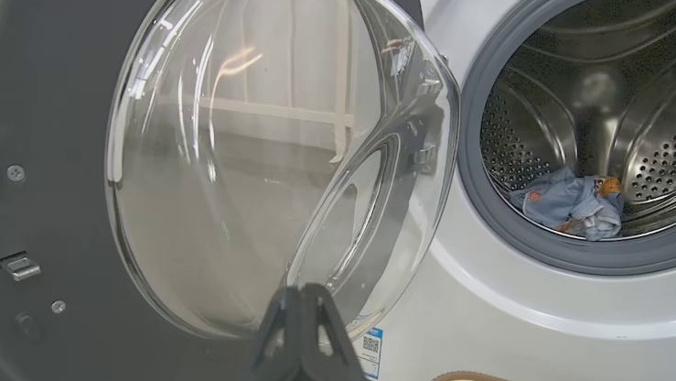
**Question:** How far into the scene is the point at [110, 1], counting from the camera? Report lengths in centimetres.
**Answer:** 19.7 cm

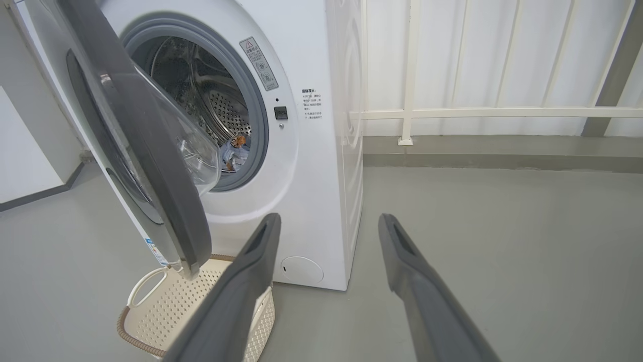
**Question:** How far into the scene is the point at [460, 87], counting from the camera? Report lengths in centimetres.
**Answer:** 106.3 cm

